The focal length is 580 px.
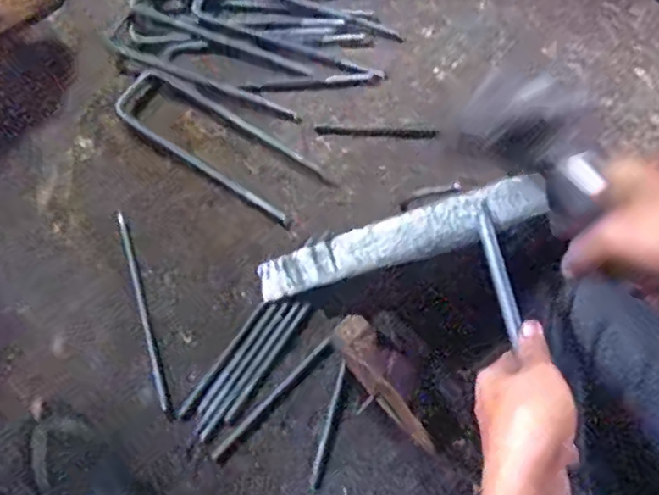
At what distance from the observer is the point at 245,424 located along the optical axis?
2.501 feet

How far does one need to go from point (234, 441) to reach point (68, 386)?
221 mm

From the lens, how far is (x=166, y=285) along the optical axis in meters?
0.829

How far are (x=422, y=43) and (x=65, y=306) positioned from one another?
2.413ft

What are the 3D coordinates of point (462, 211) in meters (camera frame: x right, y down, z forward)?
(0.113, -0.031, 0.490)

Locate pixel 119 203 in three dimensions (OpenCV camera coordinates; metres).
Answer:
(-0.324, -0.067, 0.887)

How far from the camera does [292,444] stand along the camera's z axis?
75.1 centimetres

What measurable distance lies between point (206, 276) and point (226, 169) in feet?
0.568

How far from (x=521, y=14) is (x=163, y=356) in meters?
0.856

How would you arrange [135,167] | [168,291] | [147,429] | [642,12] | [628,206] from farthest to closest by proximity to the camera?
[642,12], [135,167], [168,291], [147,429], [628,206]

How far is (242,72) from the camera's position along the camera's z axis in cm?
96.6

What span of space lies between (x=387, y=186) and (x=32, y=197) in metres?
0.548

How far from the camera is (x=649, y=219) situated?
1.085 ft

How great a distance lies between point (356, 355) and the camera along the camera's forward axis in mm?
761

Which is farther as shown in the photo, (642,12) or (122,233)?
(642,12)

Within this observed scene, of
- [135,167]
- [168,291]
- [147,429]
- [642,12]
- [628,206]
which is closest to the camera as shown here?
[628,206]

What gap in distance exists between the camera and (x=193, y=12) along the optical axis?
1.008 meters

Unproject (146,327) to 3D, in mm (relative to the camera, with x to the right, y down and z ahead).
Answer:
(-253, 111, 799)

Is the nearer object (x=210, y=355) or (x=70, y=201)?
(x=210, y=355)

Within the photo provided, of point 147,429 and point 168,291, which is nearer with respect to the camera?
point 147,429

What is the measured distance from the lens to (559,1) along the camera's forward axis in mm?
1063

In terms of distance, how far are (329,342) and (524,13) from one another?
2.352ft

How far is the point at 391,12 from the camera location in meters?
1.041
